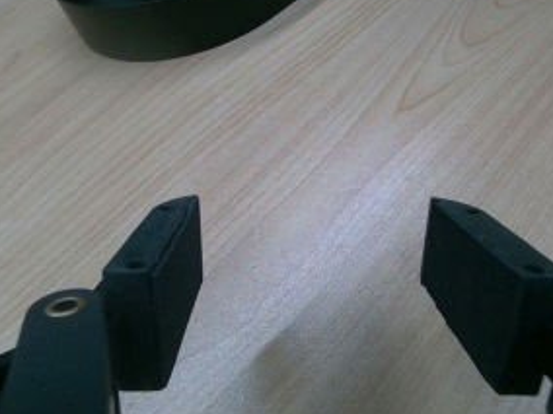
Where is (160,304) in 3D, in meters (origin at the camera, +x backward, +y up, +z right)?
(-0.073, -0.017, -0.020)

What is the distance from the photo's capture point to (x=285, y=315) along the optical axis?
0.13m

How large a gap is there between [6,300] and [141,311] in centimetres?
11.1

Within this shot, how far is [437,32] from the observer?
7.38 inches

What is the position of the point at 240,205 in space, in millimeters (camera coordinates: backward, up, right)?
(-155, 1, -13)

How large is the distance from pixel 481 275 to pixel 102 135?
17.2 centimetres

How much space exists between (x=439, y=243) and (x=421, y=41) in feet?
0.42

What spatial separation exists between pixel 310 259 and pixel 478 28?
0.13 meters

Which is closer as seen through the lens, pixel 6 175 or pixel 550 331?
pixel 550 331

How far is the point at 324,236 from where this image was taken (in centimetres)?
14.1

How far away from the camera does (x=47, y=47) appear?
25.0cm

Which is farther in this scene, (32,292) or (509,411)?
(32,292)

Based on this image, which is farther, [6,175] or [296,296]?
[6,175]

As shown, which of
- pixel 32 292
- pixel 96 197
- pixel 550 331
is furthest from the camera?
pixel 96 197

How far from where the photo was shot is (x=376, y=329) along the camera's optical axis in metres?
0.12

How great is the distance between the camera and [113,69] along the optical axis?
22.3cm

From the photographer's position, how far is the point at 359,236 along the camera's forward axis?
0.14 metres

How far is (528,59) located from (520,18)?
0.087ft

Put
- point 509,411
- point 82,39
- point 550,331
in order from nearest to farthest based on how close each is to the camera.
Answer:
point 550,331 → point 509,411 → point 82,39

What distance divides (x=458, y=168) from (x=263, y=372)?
0.09 metres

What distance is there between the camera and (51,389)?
0.05 metres

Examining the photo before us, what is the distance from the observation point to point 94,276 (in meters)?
0.15

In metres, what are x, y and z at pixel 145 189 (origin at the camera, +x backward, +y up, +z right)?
(-0.169, 0.007, -0.053)
